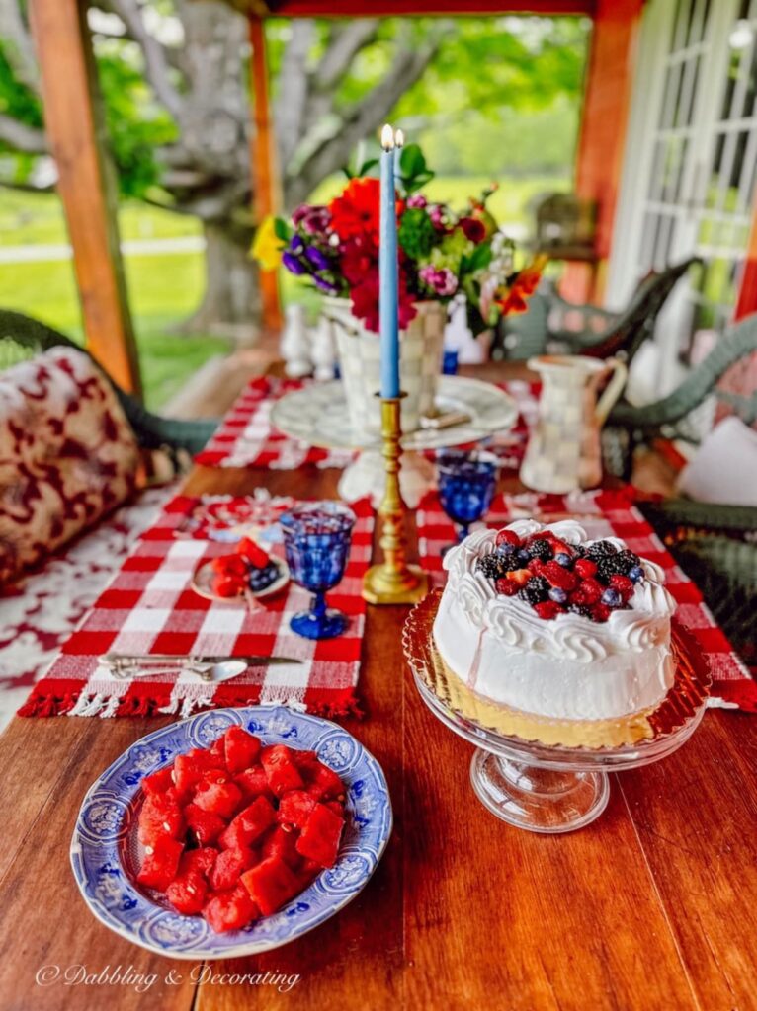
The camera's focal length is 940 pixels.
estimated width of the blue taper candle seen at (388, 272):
2.0 centimeters
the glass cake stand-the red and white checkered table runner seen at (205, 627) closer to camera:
the glass cake stand
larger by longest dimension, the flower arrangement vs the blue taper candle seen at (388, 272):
the flower arrangement
